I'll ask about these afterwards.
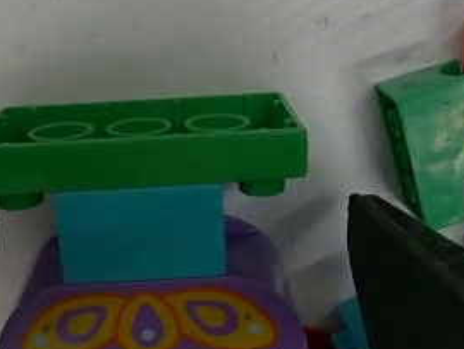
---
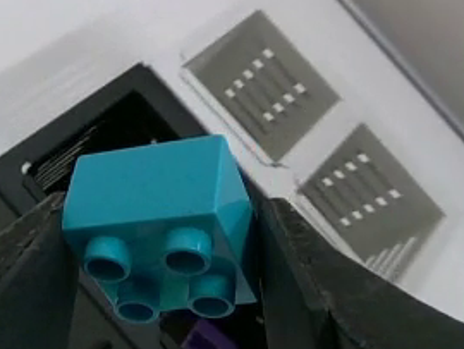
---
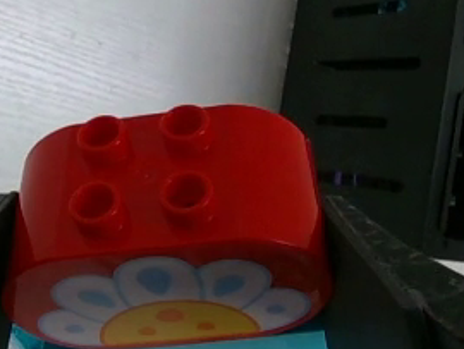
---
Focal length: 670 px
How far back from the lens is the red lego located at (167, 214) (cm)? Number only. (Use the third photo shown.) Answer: 11.3
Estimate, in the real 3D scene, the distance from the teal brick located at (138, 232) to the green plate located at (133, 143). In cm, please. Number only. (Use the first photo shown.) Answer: 1.7
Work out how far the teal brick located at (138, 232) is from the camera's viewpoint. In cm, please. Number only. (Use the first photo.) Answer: 12.2
